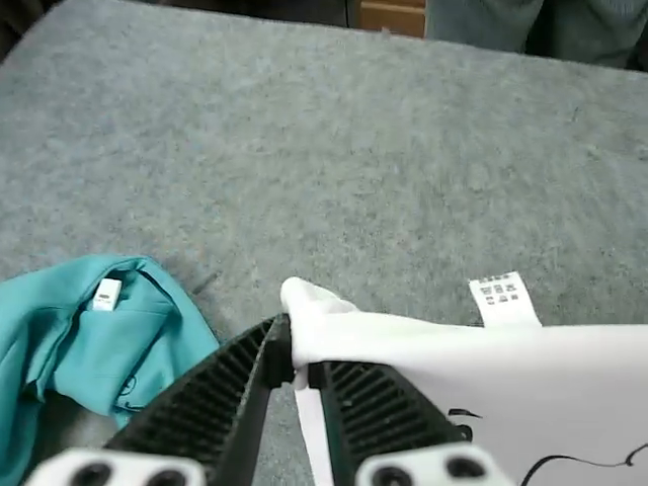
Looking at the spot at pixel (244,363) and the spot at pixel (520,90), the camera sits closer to the spot at pixel (244,363).
